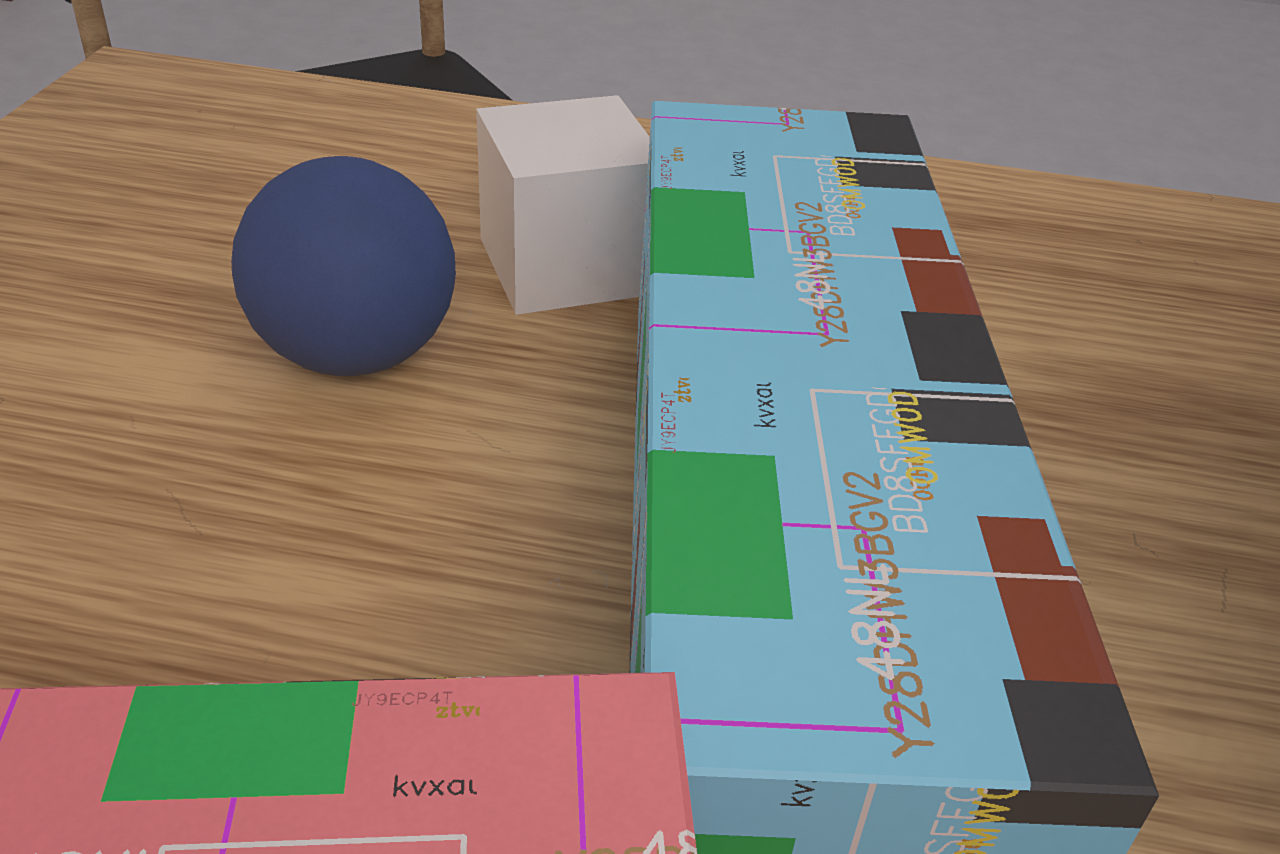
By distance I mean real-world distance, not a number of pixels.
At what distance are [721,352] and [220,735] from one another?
13.3cm

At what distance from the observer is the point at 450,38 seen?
8.785ft

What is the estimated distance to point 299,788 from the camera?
10.8cm

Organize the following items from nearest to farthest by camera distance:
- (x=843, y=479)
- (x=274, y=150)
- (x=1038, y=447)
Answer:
(x=843, y=479), (x=1038, y=447), (x=274, y=150)

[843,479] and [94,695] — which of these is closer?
[94,695]

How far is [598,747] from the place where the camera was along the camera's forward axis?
11.3 cm

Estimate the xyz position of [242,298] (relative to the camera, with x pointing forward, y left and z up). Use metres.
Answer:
(0.299, 0.099, 0.032)

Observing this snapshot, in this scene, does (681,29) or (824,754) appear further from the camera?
(681,29)

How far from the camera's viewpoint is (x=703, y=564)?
182 mm

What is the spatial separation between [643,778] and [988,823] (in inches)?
2.78

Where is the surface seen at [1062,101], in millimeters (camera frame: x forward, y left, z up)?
(2594, -914, 704)

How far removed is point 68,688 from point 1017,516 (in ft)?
0.46

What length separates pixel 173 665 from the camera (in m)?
0.25

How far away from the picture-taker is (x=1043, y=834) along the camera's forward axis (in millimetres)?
162

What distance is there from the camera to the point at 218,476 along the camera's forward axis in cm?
29.1

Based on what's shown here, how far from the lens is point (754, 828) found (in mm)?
162

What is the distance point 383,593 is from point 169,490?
0.208 ft

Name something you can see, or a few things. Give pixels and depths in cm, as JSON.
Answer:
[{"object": "box", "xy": [851, 515], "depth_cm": 19.2}, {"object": "ball", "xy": [343, 266], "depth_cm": 28.6}]
